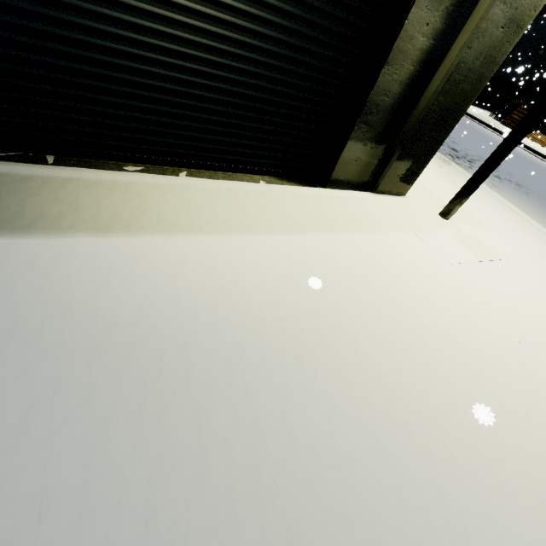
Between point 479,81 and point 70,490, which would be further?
point 479,81

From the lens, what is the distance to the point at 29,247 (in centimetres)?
241

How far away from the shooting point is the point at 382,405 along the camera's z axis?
2.40m

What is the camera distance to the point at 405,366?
2773mm

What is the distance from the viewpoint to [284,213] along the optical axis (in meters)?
4.02

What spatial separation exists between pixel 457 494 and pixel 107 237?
376 cm

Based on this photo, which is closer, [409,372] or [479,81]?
[409,372]

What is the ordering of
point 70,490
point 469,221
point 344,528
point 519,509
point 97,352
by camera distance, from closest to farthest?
point 70,490
point 344,528
point 97,352
point 519,509
point 469,221

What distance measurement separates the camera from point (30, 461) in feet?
5.01

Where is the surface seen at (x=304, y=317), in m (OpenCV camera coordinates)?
(0.32, 0.46, 2.81)

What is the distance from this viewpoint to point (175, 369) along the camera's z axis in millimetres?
2098

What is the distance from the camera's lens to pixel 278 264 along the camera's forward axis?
3.23 m

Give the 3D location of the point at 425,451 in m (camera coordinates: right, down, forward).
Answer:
(1.25, 1.47, 2.24)

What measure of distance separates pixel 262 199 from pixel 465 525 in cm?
394

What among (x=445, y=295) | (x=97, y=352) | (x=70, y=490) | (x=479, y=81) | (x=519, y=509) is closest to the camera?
(x=70, y=490)

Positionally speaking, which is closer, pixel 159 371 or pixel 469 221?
pixel 159 371

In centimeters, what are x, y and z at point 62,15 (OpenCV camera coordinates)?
(-209, -256, 272)

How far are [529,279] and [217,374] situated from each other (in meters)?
5.86

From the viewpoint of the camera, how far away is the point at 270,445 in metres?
1.92

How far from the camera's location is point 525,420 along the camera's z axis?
2.77 meters

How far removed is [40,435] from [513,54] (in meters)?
41.2

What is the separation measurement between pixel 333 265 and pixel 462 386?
1.87 meters

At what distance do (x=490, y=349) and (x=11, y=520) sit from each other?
14.6ft
